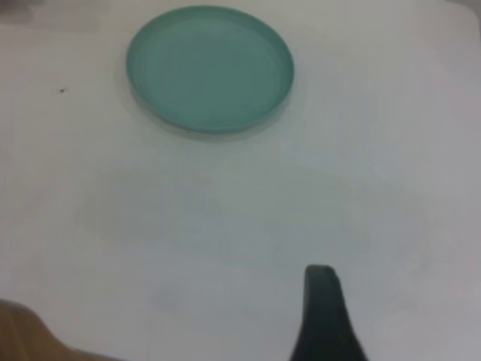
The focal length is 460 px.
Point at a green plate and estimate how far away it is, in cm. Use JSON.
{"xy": [210, 68], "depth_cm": 57.5}
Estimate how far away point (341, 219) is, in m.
0.48
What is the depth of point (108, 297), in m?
0.42
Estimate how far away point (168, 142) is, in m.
0.52
